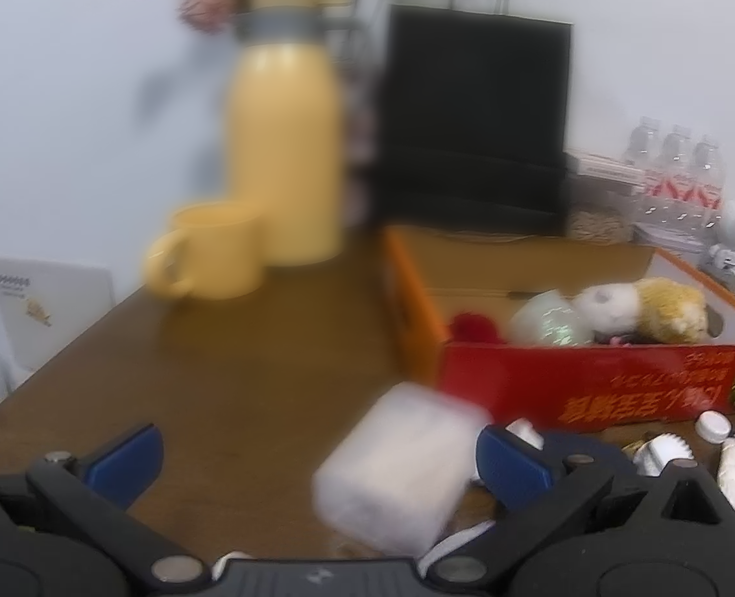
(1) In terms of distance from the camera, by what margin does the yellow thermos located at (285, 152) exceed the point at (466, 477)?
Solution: approx. 26.2 centimeters
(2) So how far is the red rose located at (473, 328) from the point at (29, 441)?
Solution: approx. 32.5 centimeters
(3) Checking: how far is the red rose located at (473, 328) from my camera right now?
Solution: approx. 35.9 centimeters
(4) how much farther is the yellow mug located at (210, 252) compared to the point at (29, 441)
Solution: approx. 18.4 centimeters
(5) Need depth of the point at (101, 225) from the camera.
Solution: approx. 86.4 centimeters
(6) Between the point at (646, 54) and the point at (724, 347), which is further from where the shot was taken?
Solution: the point at (646, 54)
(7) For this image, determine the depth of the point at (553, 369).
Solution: approx. 26.4 centimeters
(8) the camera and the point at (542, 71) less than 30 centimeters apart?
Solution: no
